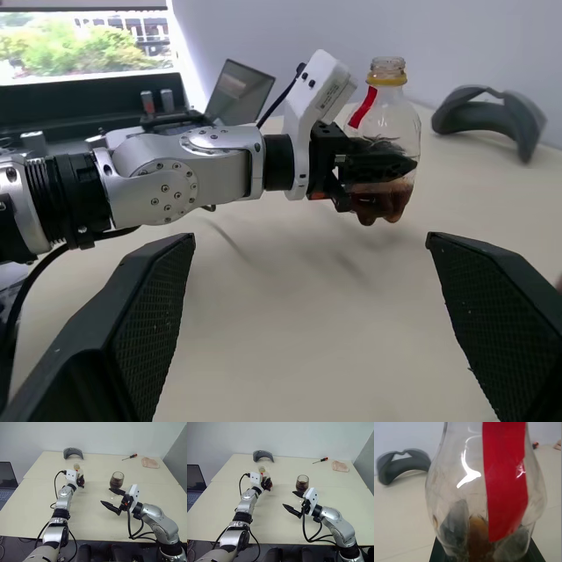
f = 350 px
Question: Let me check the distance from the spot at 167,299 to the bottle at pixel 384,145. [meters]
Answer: 0.260

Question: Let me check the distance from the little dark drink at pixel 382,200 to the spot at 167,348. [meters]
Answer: 0.276

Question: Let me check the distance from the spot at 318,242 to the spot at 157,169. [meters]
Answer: 0.196

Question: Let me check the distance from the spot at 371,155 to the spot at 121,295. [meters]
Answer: 0.261

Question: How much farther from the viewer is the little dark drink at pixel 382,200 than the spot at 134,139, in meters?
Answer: 0.072

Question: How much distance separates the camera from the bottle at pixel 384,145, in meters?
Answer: 0.300

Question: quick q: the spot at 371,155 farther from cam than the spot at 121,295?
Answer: Yes.

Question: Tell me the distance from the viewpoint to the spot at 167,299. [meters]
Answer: 0.081

